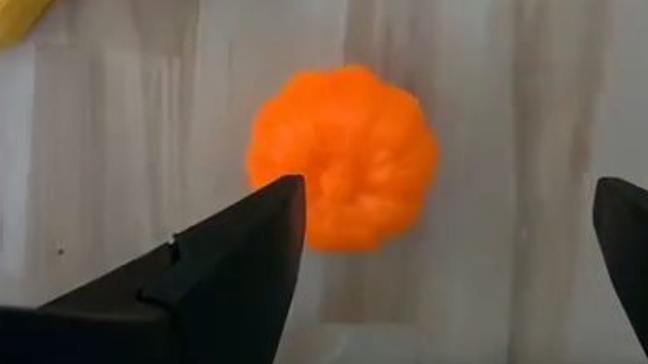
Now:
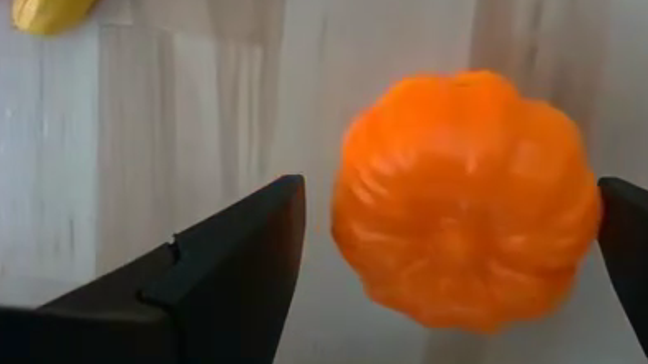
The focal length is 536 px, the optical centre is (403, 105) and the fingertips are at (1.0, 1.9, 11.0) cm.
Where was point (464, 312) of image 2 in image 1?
[349, 233]
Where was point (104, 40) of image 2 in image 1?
[40, 56]
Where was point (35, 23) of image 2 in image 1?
out of view
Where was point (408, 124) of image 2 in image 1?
[302, 105]
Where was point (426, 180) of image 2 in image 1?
[319, 139]
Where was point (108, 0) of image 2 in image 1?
[45, 24]
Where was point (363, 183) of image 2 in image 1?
[275, 145]
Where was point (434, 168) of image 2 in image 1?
[324, 130]
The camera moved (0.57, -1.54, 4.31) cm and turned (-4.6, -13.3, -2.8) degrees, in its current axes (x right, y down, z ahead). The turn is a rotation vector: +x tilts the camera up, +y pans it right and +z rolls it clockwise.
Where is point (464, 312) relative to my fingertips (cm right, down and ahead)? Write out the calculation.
In image 1: (349, 233)
Lens distortion: small
Corrected for the turn = (349, 233) rotated by (4.6, 13.3, 2.8) degrees = (469, 189)
Shift in y = 189 - 312 = -123 px
Pixels from centre = 189 - 105 = 84 px
Depth = (focal length · move down - pixels from centre · move ahead) / shift = (536 · (-1.54) - 84 · 4.31) / (-123) = (-825.44 - 362.04) / (-123) = -1187.48 / (-123) = 9.7 cm
Right of the camera = (x - centre x) · depth / focal length = (464 - 403) · 9.7 / 536 = 1.1 cm
Down from the camera = (y - centre y) · depth / focal length = (312 - 105) · 9.7 / 536 = 3.7 cm
Offset = (right, down, depth) - fingertips = (1.1, 3.7, 9.7) - (1.0, 1.9, 11.0) = (0.1, 1.8, -1.3) cm
Would the fingertips close on that exact spot? maybe
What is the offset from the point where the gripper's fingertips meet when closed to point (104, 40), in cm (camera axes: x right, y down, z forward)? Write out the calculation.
In image 1: (40, 56)
Lens distortion: small
Corrected for the turn = (40, 56) rotated by (4.6, 13.3, 2.8) degrees = (200, 7)
Shift in x = 200 - 104 = 96 px
Pixels from centre = 200 - 403 = -203 px
Depth = (focal length · move right - pixels from centre · move ahead) / shift = (536 · 0.57 - (-203) · 4.31) / 96 = (305.52 - (-874.93)) / 96 = 1180.45 / 96 = 12.3 cm
Right of the camera = (x - centre x) · depth / focal length = (104 - 403) · 12.3 / 536 = -6.9 cm
Down from the camera = (y - centre y) · depth / focal length = (40 - 105) · 12.3 / 536 = -1.5 cm
Offset = (right, down, depth) - fingertips = (-6.9, -1.5, 12.3) - (1.0, 1.9, 11.0) = (-7.9, -3.4, 1.3) cm
Would the fingertips close on that exact spot? no
